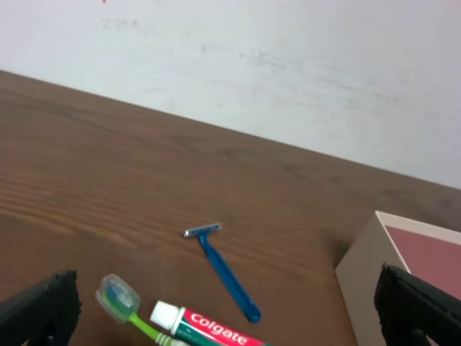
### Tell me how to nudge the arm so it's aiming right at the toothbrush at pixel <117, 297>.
Shift 3.2in to the left and 4.9in down.

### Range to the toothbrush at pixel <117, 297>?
Maybe 9.7in.

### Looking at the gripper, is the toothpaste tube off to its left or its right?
Pretty sure it's left.

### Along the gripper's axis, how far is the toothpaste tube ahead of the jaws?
3.7in more.

